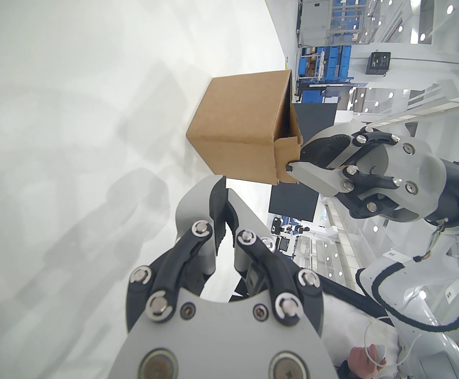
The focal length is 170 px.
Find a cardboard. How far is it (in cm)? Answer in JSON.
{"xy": [244, 130], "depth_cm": 14.0}
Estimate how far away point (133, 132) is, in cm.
11.4
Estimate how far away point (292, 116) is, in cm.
16.6
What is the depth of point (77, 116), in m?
0.084
